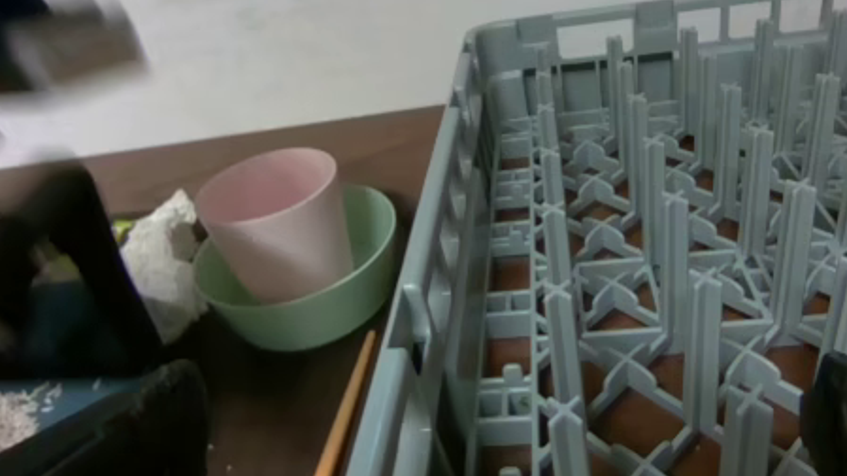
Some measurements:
Question: Placing a thin print of this photo face up on a lightbox and looking down, which side would the pink cup appear on: right or left?
A: right
B: left
Answer: B

Question: Pulling the pink cup to centre it in the picture: is the trailing edge its right or left side?
A: right
B: left
Answer: B

